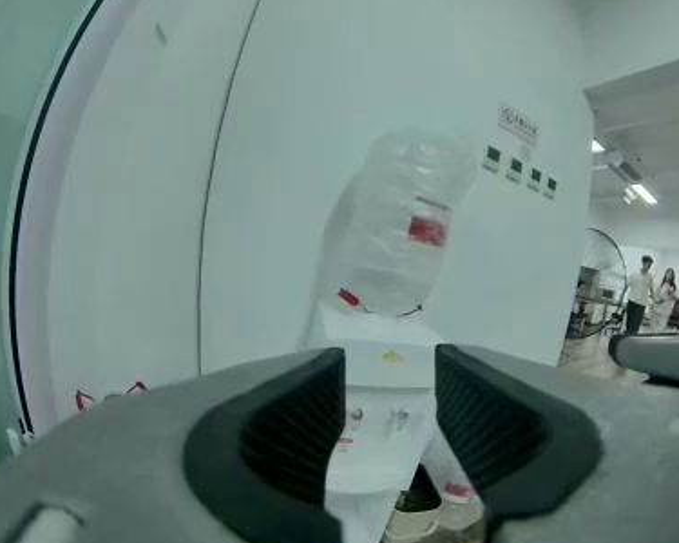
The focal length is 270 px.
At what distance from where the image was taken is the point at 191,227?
0.708m

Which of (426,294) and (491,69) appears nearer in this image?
(426,294)

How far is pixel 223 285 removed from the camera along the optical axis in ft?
2.481

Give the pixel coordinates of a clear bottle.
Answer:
(401, 221)

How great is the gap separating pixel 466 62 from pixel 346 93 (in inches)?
21.06

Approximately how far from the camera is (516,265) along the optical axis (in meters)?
1.003

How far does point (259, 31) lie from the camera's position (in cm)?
62.4

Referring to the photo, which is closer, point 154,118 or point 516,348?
point 154,118

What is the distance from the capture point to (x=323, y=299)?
82.1 cm

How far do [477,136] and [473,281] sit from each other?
1.840 feet

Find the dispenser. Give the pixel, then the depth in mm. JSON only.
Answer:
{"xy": [393, 337], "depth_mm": 600}

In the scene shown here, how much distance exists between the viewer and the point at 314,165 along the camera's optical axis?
0.747 metres

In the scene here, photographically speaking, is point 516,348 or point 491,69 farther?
point 516,348

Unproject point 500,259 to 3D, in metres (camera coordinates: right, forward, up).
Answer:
(0.638, 0.974, 0.029)

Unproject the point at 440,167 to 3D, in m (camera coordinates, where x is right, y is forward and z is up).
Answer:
(0.226, 0.556, 0.234)

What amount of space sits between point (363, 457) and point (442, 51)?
132.5 centimetres

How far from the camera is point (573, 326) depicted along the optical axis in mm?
4077

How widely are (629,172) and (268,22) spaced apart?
5104 mm

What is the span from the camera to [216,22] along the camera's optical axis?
59.0 cm
